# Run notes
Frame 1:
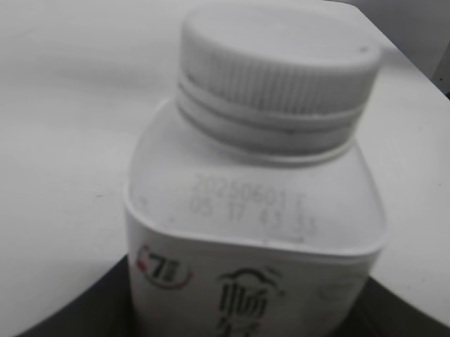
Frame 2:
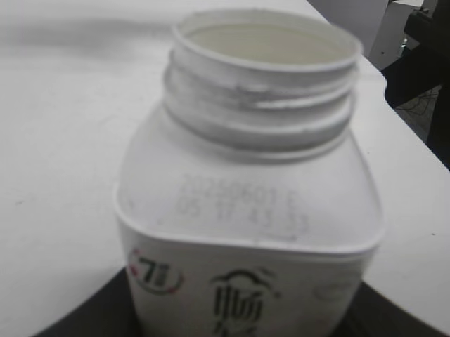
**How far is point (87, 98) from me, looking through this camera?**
25.2 centimeters

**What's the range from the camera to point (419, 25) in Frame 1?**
58.1 centimeters

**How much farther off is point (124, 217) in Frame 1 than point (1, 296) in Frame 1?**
3.2 centimeters

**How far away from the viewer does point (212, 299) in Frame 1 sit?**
7.6 centimeters

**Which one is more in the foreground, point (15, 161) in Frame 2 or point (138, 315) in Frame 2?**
point (138, 315) in Frame 2

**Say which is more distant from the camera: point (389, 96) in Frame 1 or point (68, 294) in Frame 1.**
point (389, 96) in Frame 1

